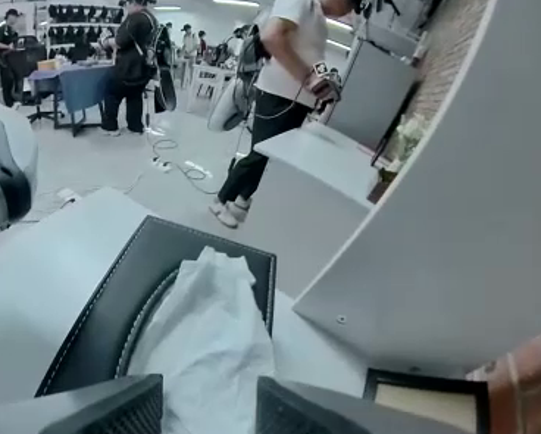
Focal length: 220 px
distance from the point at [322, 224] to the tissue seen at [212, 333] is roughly 0.708 m
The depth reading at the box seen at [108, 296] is 0.104 m.
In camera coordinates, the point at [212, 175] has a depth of 2.006 m.
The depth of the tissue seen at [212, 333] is 0.114 m.
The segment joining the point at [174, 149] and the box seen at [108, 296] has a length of 2.386 m.
